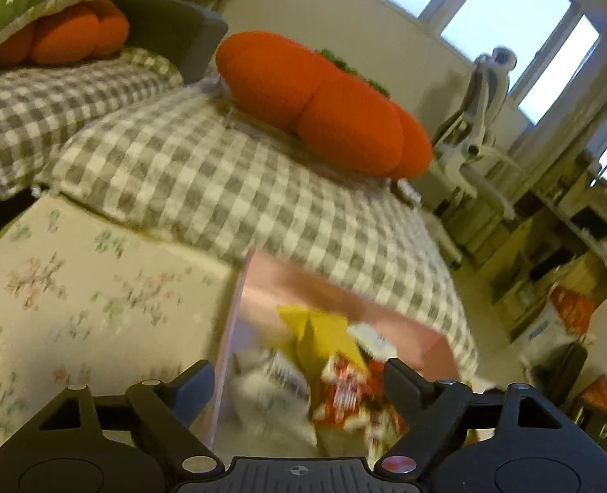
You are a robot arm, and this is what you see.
Next, the distance between point 416,56 and the yellow packet seen at 322,333. Measure in cm. Answer: ~206 cm
point 79,288 vs point 284,349, which is further away Answer: point 284,349
What's the camera's distance to the yellow packet seen at 322,333 in cm? Answer: ~27 cm
